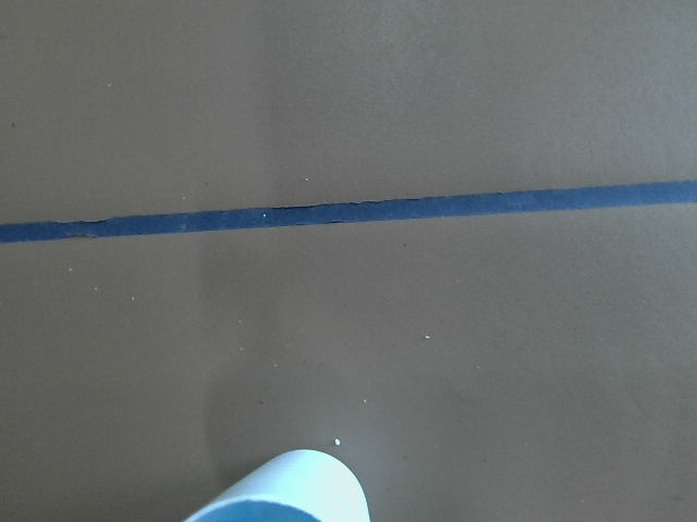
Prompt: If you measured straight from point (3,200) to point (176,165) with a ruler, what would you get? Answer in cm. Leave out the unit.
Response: 9.5

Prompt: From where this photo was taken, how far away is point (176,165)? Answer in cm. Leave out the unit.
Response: 25.5

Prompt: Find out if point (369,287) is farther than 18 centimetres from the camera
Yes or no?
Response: Yes

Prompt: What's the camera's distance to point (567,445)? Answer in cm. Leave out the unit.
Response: 23.2

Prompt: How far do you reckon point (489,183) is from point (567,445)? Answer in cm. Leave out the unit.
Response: 12.7

